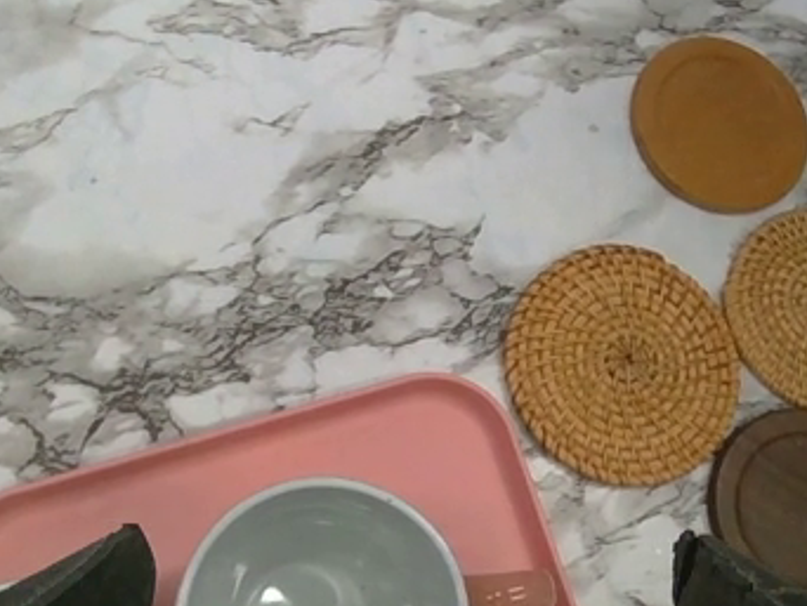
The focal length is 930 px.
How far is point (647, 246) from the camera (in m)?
0.42
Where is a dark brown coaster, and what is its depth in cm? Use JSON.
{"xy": [803, 493], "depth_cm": 40.3}
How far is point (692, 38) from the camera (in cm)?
44.5
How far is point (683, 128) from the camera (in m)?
0.43
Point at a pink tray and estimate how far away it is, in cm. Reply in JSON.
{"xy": [430, 439], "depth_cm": 37.7}
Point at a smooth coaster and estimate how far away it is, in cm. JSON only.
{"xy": [718, 116], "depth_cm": 43.7}
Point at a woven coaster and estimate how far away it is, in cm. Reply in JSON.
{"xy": [619, 345], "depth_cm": 40.1}
